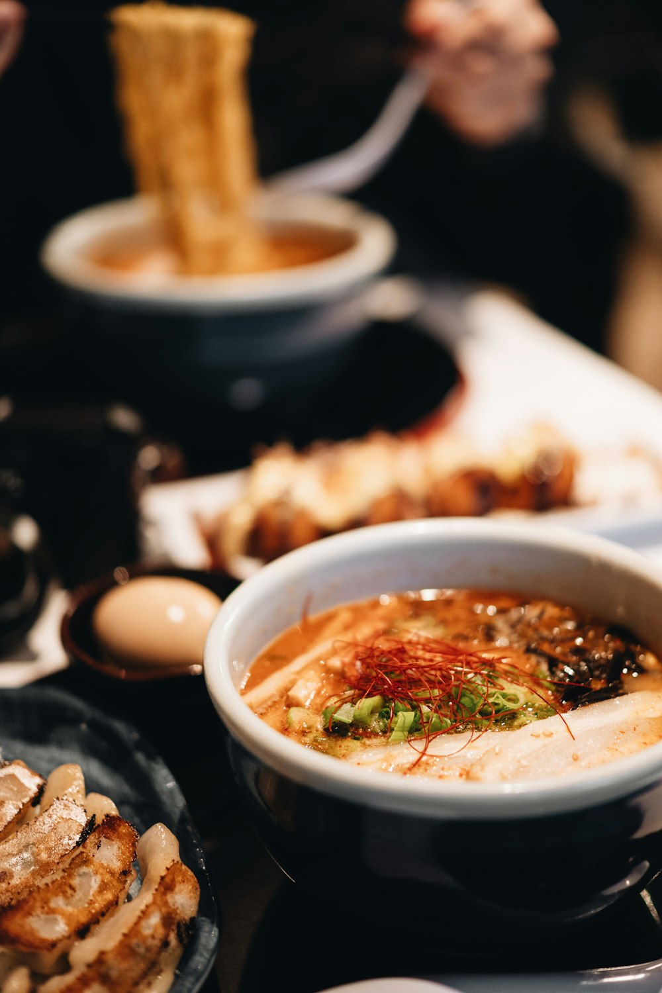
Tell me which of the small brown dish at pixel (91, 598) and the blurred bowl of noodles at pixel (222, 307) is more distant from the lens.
the blurred bowl of noodles
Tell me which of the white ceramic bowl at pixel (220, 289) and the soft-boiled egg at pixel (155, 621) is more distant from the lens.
the white ceramic bowl
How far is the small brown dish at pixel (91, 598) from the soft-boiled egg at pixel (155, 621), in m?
Roughly 0.041 meters in a straight line.
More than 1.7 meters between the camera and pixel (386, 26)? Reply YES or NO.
NO
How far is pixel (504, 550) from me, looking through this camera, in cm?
Roughly 51.5 centimeters from the viewpoint.
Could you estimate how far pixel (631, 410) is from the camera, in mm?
Close to 801 millimeters.
